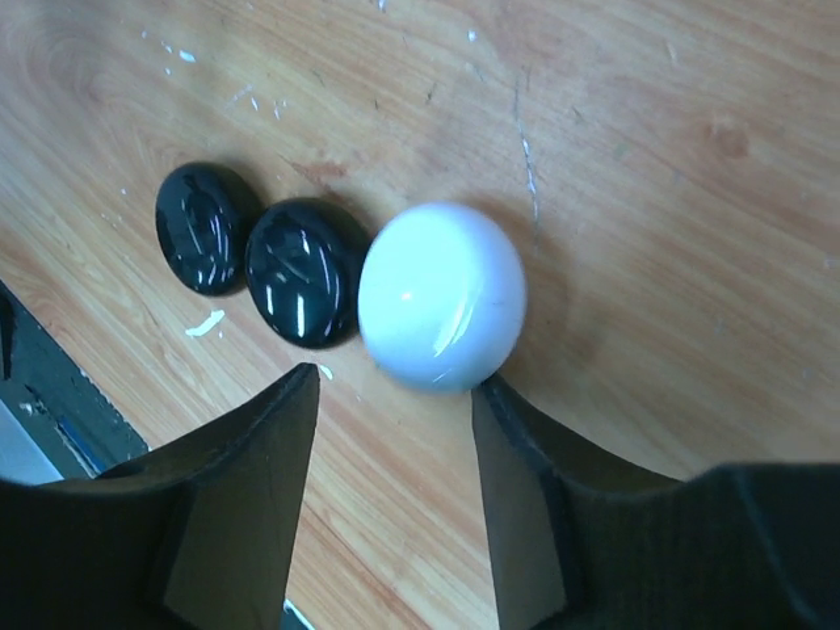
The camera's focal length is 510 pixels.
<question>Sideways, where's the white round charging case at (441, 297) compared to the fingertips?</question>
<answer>1.2cm to the right</answer>
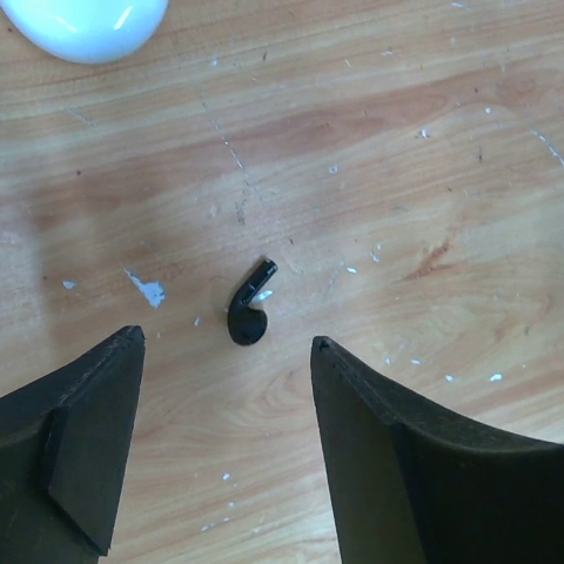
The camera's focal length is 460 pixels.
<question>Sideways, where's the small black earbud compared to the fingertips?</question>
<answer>0.9cm to the right</answer>
